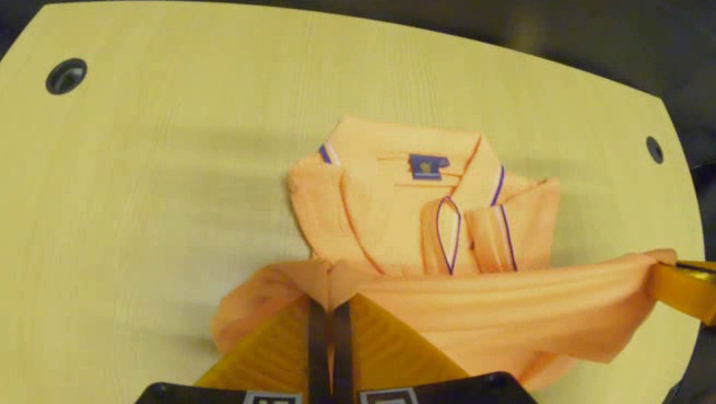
pixel 184,217 distance to camera - 11.8 inches
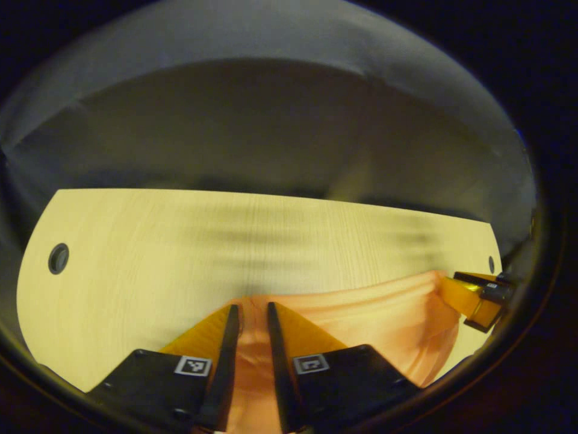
the dark booth wall seen at 251,132 distance to camera - 7.5 inches
